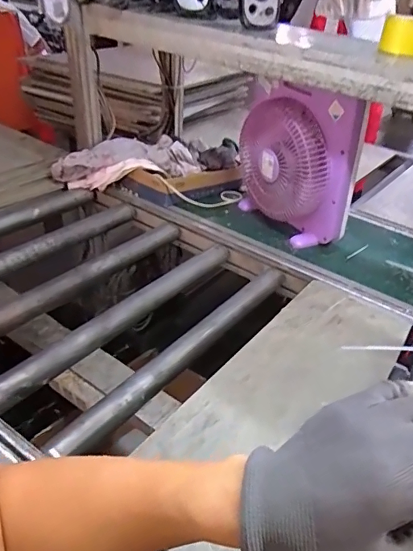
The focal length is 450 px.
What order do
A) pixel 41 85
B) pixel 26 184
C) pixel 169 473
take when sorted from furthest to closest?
pixel 41 85, pixel 26 184, pixel 169 473

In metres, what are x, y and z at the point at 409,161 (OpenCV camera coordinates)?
(0.754, -0.418, 1.640)

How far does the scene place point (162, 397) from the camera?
0.917 meters

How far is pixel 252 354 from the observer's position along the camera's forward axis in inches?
28.91

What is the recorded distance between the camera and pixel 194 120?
5.728ft

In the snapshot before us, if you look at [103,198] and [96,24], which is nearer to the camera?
[96,24]

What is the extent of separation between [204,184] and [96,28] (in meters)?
0.423

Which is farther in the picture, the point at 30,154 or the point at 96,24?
the point at 30,154

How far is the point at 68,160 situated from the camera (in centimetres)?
120.7

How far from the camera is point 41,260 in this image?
1.020m

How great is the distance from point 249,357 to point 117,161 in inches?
27.59

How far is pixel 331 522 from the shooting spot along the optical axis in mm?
201

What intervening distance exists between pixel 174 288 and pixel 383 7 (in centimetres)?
80.0

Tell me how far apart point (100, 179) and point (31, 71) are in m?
0.887

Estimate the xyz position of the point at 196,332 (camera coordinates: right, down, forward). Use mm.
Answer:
(-17, 104, 795)

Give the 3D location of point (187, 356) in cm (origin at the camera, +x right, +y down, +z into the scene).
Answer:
(-3.2, 14.0, 76.3)

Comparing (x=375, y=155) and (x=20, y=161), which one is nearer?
(x=20, y=161)

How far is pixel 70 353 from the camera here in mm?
747

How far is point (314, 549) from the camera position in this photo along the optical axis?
0.207 meters

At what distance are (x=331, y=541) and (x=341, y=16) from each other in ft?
3.858

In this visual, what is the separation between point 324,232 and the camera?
3.339 feet

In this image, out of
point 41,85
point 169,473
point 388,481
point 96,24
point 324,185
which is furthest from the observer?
point 41,85

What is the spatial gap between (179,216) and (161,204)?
0.194 ft
